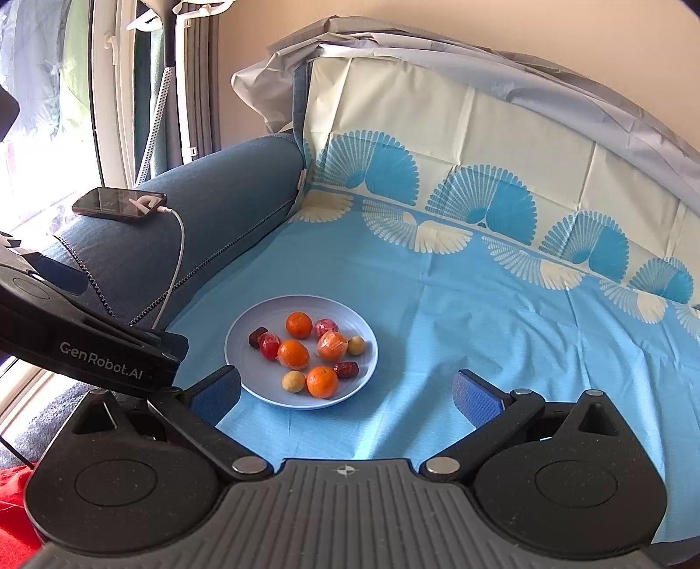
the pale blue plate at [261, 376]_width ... 7.8 in
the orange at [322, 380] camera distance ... 14.5 in
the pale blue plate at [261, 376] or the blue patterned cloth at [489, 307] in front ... The pale blue plate
